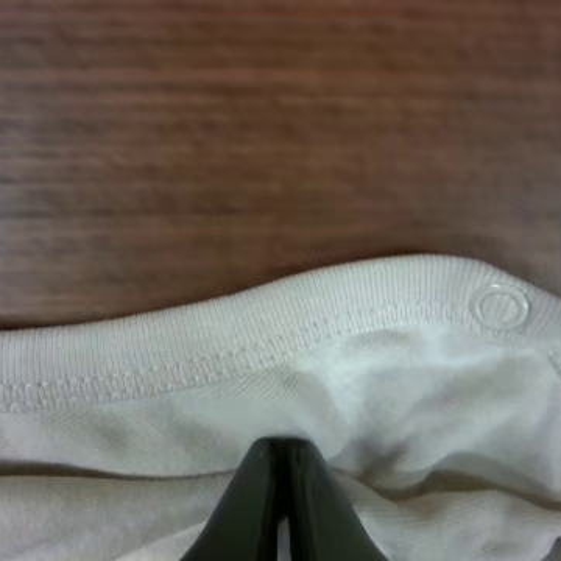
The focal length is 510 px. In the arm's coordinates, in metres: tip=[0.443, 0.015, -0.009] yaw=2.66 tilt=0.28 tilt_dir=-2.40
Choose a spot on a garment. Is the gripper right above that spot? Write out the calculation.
Garment: pixel (33, 443)
Where the gripper would land: (290, 456)
Error right in the image ≈ -0.048 m
Error up in the image ≈ 0.003 m
Image right, in the arm's axes = (cos(yaw), sin(yaw)) = (cos(2.66), sin(2.66)) = (-0.886, 0.463)
Image up, in the arm's axes = (-sin(yaw), cos(yaw)) = (-0.463, -0.886)
Move = error right · image right + error up · image up = -0.048 · (-0.886, 0.463) + 0.003 · (-0.463, -0.886) = (0.041, -0.025) m
Target = tip + move = (0.443, 0.015) + (0.041, -0.025) = (0.484, -0.010) m
Distance to move = √(0.041² + (-0.025)²) = 0.048 m
Lined up (within 0.02 m)? 0.048 ≥ 0.02, so no
